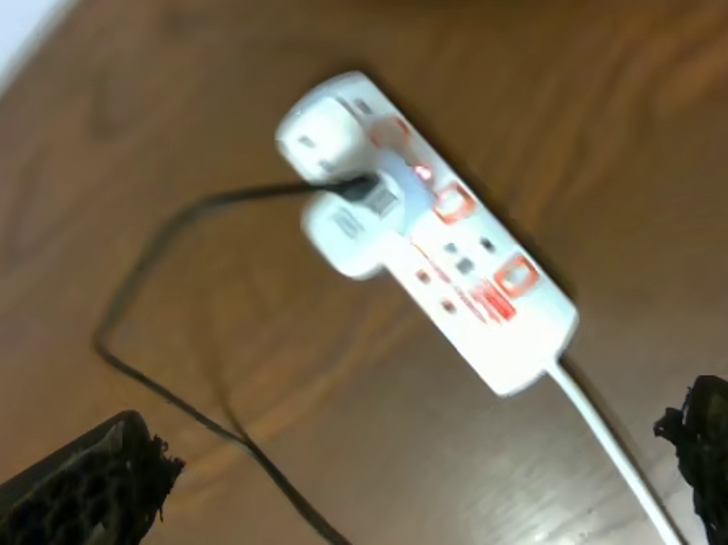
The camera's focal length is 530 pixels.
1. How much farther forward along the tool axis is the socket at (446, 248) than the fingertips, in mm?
202
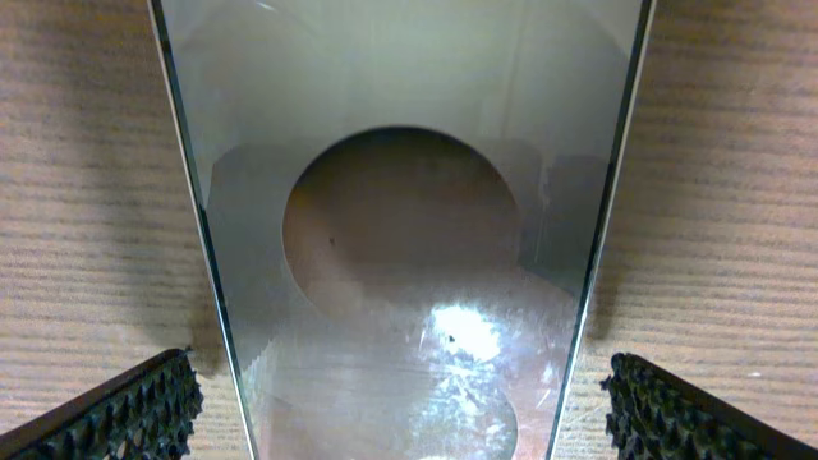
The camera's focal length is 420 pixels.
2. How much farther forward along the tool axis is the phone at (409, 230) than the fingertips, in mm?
7
